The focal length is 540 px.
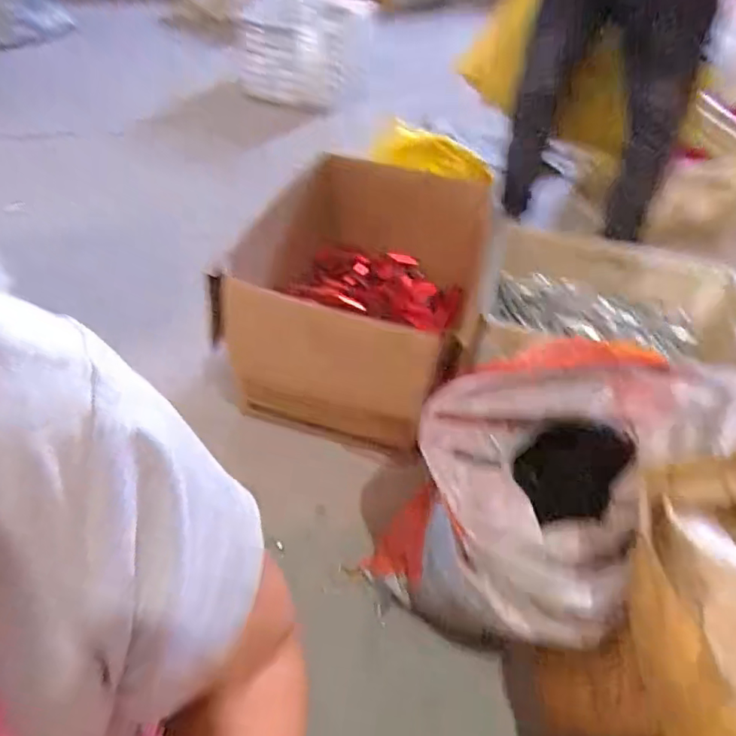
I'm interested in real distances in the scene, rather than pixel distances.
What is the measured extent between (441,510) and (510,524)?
9.2cm

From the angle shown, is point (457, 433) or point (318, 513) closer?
point (457, 433)

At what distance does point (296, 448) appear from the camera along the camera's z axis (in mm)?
1139

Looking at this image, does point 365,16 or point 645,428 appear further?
point 365,16

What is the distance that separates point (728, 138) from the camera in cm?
218.2

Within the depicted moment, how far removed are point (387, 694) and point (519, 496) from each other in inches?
17.74

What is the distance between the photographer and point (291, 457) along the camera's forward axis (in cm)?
114.1

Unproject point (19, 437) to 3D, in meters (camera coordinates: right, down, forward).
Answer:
(-0.103, 0.021, 0.159)

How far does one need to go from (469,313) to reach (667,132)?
78.4cm

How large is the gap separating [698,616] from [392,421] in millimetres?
595

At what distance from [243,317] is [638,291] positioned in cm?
96.1

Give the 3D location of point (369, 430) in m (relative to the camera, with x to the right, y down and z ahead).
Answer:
(0.002, 0.124, 1.072)

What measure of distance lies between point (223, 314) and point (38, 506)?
897mm

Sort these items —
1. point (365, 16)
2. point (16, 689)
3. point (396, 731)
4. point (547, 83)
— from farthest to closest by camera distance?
point (365, 16), point (547, 83), point (396, 731), point (16, 689)

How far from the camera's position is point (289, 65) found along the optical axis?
8.168ft

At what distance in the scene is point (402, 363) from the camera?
0.94m

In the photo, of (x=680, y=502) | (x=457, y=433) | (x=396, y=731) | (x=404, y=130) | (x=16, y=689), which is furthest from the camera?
(x=404, y=130)

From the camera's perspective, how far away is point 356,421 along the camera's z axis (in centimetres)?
107.2

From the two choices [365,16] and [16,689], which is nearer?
[16,689]

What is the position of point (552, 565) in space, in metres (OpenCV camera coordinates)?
(0.222, 0.238, 0.647)

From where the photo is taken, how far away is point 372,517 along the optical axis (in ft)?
3.61

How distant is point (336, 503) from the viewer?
1.12 meters

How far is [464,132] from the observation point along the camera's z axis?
2.15m
